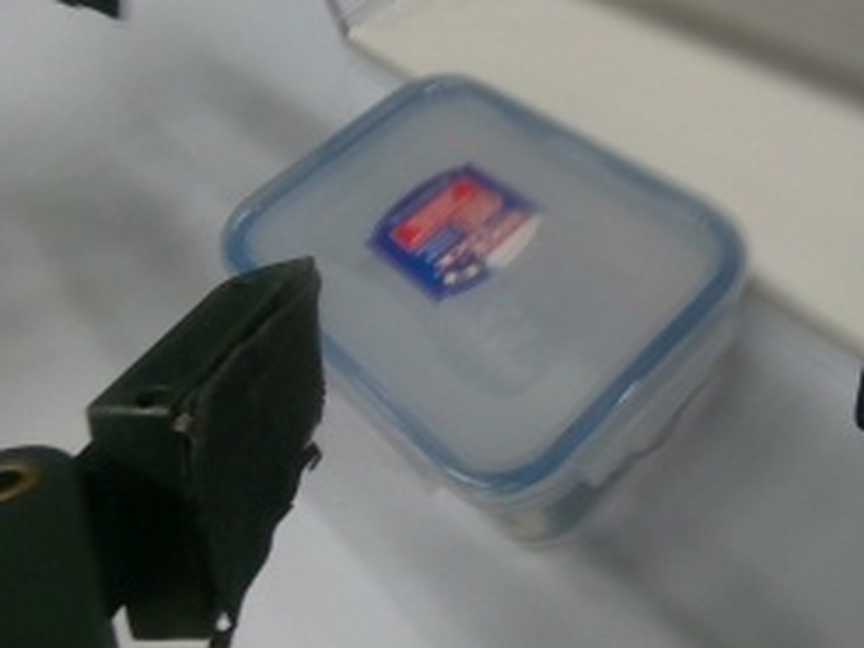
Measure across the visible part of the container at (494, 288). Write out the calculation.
Actual span ≈ 8.8 cm
Edge pixels: (365, 413), (613, 156)
Span in the image = √((613 − 365)² + (413 − 156)²) = 357 px
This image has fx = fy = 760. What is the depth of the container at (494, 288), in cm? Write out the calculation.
Depth = focal length × actual span ÷ span in the image = 760 × 8.8 ÷ 357 = 18.7 cm
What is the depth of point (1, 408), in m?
0.249
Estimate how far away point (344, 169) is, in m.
0.218
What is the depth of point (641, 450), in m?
0.202
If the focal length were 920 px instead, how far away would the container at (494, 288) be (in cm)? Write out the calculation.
Depth = focal length × actual span ÷ span in the image = 920 × 8.8 ÷ 357 = 22.7 cm
